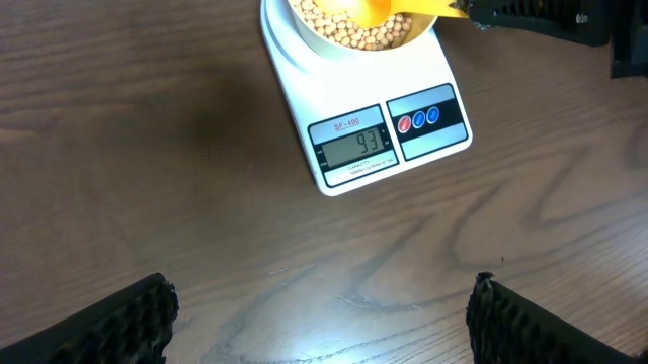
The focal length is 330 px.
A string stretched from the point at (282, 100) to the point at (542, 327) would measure 0.259 meters.
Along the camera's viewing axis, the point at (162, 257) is 0.257 meters out.
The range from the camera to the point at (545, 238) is 0.313 meters.
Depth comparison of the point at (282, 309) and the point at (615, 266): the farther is the point at (615, 266).
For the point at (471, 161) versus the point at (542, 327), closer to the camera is the point at (542, 327).
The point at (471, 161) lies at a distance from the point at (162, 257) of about 0.284 meters.
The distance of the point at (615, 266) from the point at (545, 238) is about 0.080 meters.
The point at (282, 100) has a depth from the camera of 0.292 meters.
